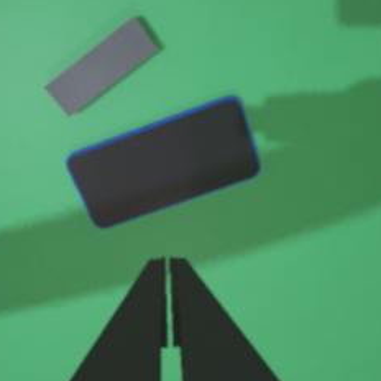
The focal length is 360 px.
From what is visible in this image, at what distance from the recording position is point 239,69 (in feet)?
0.924

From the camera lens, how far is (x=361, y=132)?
312 millimetres

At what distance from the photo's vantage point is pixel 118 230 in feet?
1.081

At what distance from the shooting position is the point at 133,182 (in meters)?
0.304
